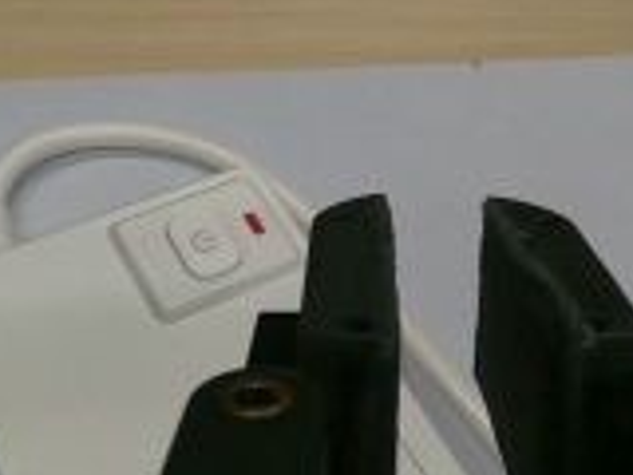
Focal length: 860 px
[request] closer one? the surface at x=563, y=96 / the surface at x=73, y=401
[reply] The surface at x=73, y=401
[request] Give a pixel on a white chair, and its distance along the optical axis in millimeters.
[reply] White chair not visible
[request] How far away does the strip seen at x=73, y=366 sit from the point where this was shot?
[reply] Roughly 185 mm
